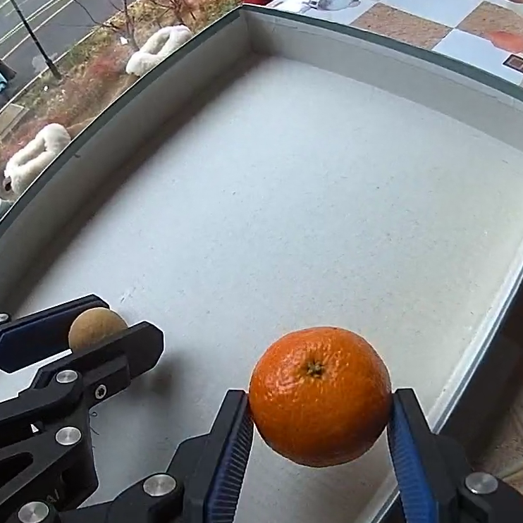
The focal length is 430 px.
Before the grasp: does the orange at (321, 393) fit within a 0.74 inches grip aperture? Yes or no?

no

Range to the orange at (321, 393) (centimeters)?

The orange at (321, 393) sits about 10.3 centimeters away.

